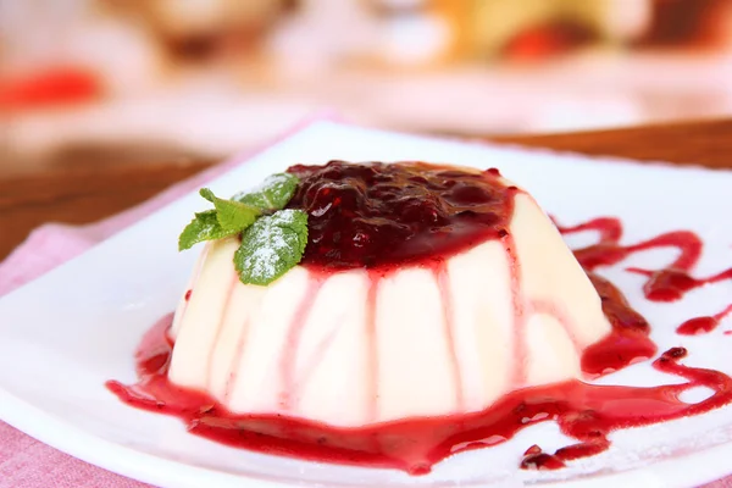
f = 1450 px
Along whichever side is longest, how long is the panna cotta at (392, 304)? Round it.
about 8 cm
How wide do my fingers need to spread to hold the mint sprig at (255, 228)? Round it.
about 2 cm
The mint leaf at (271, 247) — how long is it? Round it.
about 2 cm
What's the range from the camera to the mint leaf at (271, 247)? Round it.
about 27 cm
What's the actual width across the mint leaf at (271, 247)? Round it.
about 1 cm
Where along the depth axis is the mint sprig at (255, 228), counting from the camera? Round it.
about 28 cm
Find the distance between the panna cotta at (392, 304) and the camera. Round it.
about 27 cm
